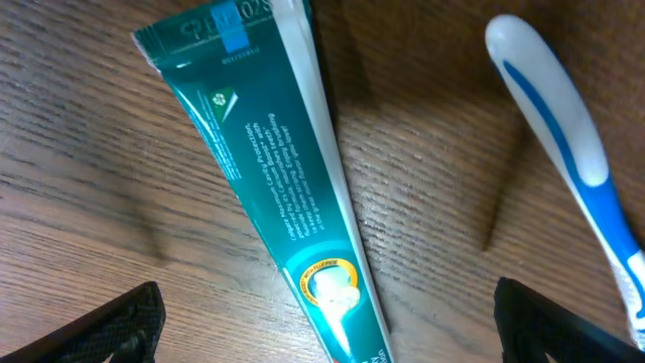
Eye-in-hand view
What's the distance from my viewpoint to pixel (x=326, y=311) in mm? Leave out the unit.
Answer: 89
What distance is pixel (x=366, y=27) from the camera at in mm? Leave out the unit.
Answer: 73
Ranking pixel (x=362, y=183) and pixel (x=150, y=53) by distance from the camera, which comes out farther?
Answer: pixel (x=362, y=183)
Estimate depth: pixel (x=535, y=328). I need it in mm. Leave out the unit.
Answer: 76
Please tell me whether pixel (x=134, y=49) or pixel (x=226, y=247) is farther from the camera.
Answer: pixel (x=226, y=247)
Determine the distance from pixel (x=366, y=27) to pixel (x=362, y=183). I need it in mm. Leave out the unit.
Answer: 40
